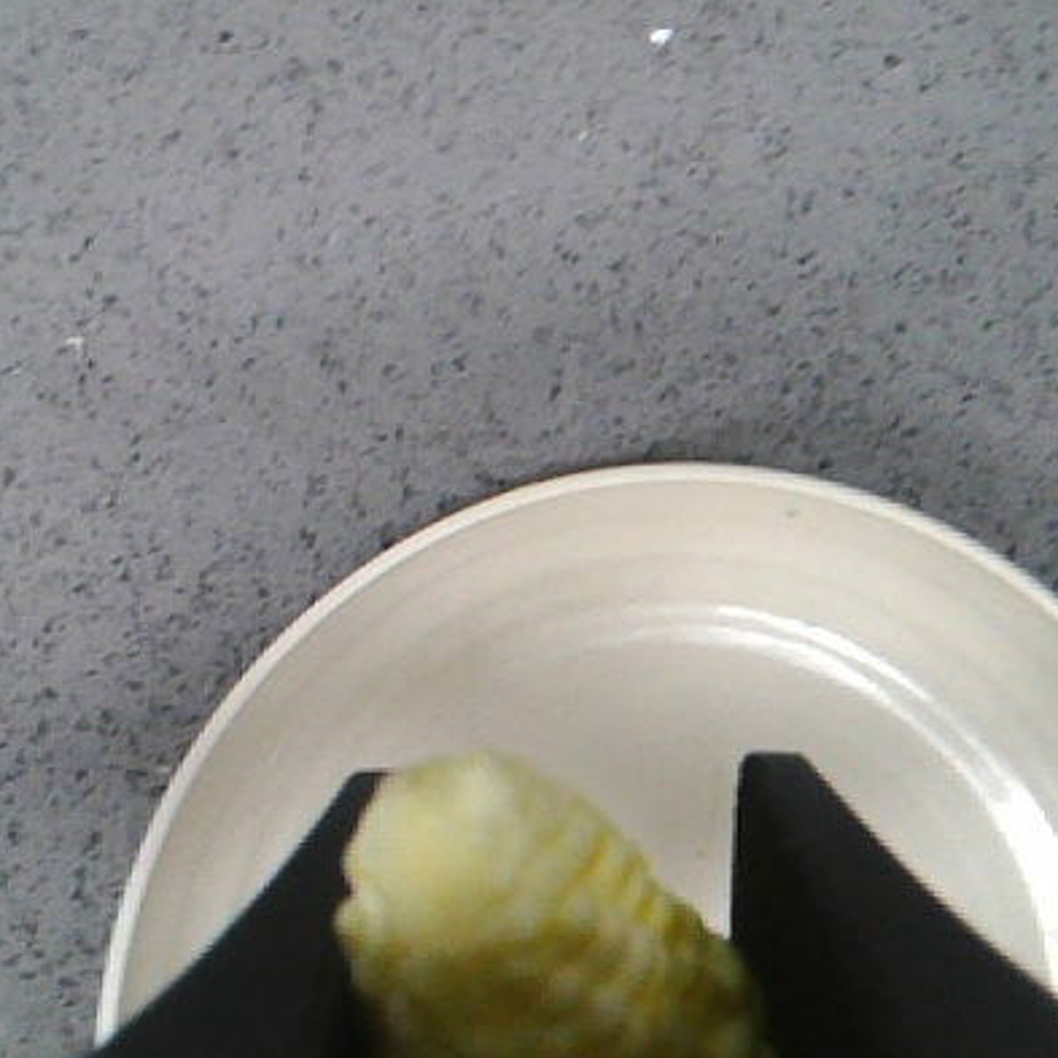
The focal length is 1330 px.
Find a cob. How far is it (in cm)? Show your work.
Pixel: (550, 981)
Opposite edges: (354, 986), (752, 986)
Span in pixels = 752 - 354 = 398 px
True span: about 2.5 cm
Depth = focal length * true span / span in pixels = 1330 * 2.5 / 398 = 8.4 cm
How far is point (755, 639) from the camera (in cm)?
24.9
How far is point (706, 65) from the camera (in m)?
0.284
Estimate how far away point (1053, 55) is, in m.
0.284
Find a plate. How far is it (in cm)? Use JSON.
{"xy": [897, 658], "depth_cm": 24.6}
